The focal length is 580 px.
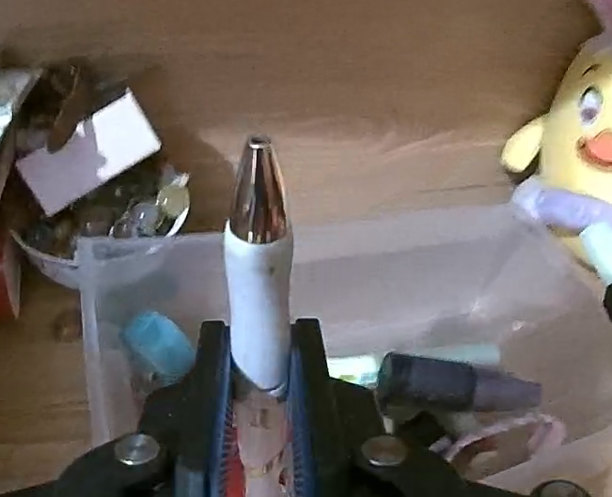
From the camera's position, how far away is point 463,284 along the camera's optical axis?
1.218 feet

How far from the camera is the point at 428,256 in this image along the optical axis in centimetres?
34.1

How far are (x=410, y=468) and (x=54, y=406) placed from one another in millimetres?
246

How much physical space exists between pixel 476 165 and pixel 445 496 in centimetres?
44.1

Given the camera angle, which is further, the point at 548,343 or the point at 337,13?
the point at 337,13

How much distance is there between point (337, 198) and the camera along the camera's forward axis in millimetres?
451

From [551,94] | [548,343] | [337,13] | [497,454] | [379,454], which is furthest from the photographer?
[551,94]

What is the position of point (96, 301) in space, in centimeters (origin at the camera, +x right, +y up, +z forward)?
(-8.8, -2.3, 23.2)

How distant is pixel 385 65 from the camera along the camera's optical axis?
0.392 meters

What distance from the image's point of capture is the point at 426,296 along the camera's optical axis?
1.201ft

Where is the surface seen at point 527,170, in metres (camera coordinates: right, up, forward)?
(0.196, 0.065, 0.478)

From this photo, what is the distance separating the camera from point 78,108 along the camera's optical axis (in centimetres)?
26.6

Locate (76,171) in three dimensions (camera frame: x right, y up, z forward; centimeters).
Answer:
(-11.9, 3.9, 28.1)

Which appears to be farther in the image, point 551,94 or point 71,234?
point 551,94

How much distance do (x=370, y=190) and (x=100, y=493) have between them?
404mm

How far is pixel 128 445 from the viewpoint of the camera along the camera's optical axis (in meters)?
0.081

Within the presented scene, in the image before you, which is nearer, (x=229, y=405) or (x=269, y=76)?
(x=229, y=405)

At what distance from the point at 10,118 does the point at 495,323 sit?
1.019 ft

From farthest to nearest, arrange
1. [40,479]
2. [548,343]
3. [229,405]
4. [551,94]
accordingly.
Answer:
1. [551,94]
2. [548,343]
3. [40,479]
4. [229,405]

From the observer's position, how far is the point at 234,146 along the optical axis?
393 millimetres

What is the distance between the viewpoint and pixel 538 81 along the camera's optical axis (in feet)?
1.460

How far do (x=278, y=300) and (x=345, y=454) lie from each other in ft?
0.111

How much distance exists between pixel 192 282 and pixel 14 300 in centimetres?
10.4
